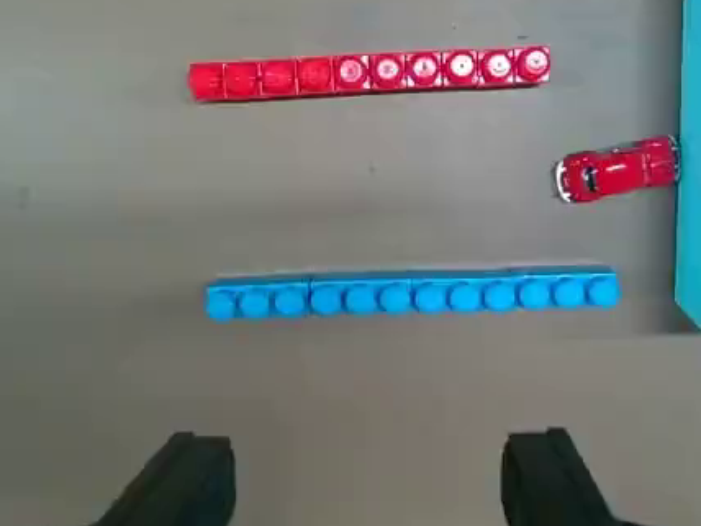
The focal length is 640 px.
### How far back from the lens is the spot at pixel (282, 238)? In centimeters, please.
Roughly 61.9 cm.

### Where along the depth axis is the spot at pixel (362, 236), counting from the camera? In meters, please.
Roughly 0.612 m.

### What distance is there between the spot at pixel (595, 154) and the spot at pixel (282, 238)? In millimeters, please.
Roughly 303 mm.

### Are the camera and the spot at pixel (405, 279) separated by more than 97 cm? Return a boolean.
False

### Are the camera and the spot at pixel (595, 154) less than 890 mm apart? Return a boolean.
True

